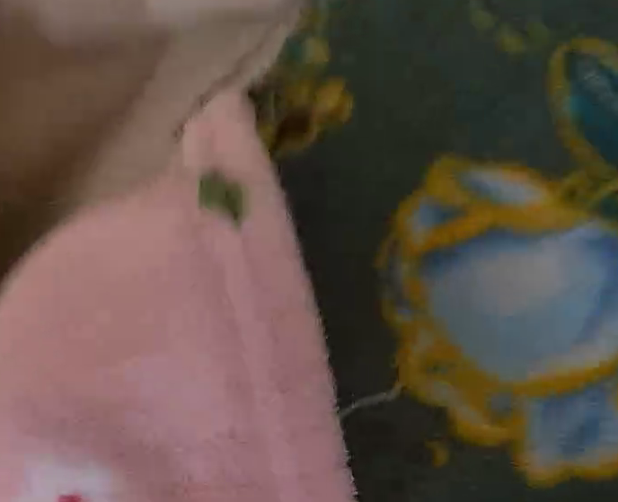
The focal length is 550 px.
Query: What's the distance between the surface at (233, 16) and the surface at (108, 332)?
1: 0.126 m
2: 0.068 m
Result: 1
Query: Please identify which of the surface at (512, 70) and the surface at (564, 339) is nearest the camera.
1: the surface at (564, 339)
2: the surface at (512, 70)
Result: 1
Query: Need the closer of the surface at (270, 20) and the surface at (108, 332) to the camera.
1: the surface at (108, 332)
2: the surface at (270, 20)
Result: 1
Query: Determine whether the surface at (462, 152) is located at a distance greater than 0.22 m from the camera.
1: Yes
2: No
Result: 2
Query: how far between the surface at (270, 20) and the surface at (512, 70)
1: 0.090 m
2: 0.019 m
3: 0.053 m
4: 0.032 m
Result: 1
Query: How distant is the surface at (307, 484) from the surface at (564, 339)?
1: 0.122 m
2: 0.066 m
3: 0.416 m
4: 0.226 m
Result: 2
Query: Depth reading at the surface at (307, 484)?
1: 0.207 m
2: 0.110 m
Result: 2
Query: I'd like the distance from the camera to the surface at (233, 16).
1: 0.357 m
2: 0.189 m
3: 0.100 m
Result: 2
